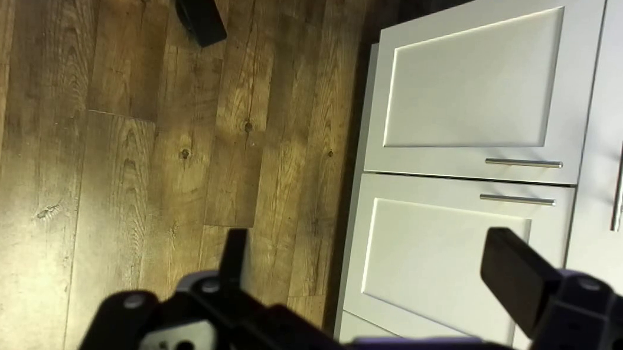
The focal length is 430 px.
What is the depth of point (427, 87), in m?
1.138
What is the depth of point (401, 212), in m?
1.186
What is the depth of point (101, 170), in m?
1.005
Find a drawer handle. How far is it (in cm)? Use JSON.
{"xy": [531, 200], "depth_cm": 87.0}
